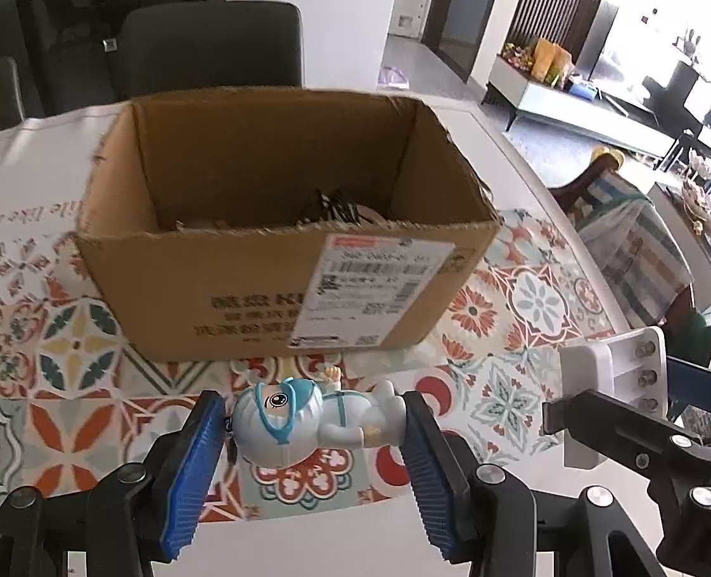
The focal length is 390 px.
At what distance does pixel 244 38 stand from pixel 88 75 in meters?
1.038

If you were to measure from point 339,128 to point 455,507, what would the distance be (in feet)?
0.933

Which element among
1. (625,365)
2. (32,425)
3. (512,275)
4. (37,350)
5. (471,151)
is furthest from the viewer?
(471,151)

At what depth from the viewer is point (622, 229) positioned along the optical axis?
1.571 ft

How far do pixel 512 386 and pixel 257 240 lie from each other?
26.4cm

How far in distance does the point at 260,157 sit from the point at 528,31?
2.610 meters

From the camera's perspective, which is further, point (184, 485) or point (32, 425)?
point (32, 425)

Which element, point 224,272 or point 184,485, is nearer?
point 184,485

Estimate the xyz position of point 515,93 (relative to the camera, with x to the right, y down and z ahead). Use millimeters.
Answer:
(1008, -1187, 2035)

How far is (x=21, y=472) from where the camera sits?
7.51 inches

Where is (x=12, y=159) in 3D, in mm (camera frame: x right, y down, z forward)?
(-494, -200, 382)

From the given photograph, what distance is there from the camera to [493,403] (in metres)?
0.311

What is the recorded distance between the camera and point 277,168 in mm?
313

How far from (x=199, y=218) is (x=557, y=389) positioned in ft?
1.240

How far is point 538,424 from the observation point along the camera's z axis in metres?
0.307

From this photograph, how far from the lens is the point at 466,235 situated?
0.206 m

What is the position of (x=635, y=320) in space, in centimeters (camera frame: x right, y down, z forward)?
(40.9, 4.1, 45.8)

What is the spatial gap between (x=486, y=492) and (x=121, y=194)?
26.2cm

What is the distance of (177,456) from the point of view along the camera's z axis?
0.255ft

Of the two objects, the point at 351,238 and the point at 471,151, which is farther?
the point at 471,151

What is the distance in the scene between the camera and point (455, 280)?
24.7cm

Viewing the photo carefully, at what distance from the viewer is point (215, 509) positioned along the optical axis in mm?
222

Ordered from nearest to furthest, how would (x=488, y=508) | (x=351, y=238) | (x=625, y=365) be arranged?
1. (x=488, y=508)
2. (x=625, y=365)
3. (x=351, y=238)
